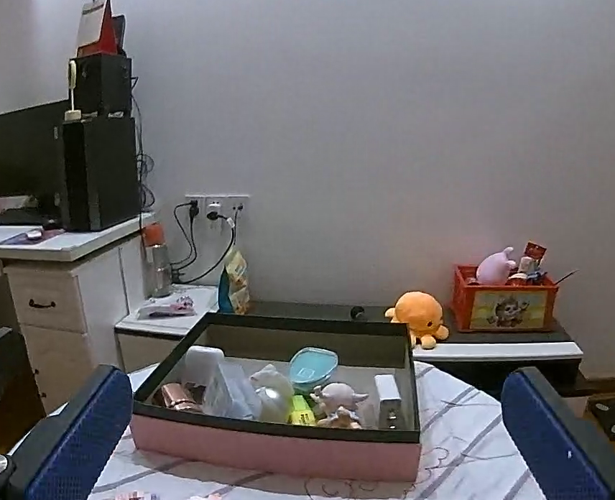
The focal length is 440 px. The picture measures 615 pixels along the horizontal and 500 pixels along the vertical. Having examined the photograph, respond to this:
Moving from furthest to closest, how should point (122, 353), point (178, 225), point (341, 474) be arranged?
point (178, 225) → point (122, 353) → point (341, 474)

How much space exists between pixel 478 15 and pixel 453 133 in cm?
42.9

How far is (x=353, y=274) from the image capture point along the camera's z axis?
154.4cm

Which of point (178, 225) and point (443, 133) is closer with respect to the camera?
point (443, 133)

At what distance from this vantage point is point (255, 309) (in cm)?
152.6

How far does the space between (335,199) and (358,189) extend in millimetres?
87

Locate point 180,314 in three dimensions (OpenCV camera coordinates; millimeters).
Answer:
(-404, 205, 1365)

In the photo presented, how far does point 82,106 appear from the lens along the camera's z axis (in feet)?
4.08

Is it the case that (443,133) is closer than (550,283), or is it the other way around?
(550,283)

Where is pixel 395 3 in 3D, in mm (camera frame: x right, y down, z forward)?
(291, -822, 1295)

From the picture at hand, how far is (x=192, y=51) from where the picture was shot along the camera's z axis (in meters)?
1.43

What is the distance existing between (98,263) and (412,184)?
1.03m

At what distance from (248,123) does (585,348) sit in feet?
5.06

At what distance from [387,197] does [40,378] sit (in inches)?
52.08

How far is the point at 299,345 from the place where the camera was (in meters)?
0.58

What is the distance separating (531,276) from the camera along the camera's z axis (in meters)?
1.34

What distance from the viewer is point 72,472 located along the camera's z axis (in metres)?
0.07

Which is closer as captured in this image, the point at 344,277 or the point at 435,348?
the point at 435,348

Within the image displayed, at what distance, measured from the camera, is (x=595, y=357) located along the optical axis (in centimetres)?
148.2

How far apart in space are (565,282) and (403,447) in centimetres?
139.3

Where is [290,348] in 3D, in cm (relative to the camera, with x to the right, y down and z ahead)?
(-2.3, 13.0, 57.9)

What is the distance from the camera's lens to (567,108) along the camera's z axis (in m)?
1.29

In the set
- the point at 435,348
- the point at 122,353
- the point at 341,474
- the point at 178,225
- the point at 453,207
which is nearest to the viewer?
the point at 341,474
